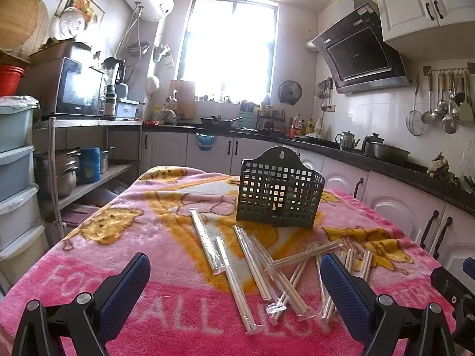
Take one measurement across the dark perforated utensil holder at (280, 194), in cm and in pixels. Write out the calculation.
Actual size ≈ 17.6 cm
Opposite edges: (239, 180), (322, 193)
Size in pixels = sqrt((322 - 239)^2 + (193 - 180)^2) = 84 px
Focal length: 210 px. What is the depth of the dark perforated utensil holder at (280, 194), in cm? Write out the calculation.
Distance from the camera = focal length * actual size / size in pixels = 210 * 17.6 / 84 = 44.0 cm
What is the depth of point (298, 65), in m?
2.09
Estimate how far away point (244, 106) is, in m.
2.23
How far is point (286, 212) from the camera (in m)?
0.43
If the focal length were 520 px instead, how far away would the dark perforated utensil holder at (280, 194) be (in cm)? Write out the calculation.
Distance from the camera = focal length * actual size / size in pixels = 520 * 17.6 / 84 = 109.0 cm
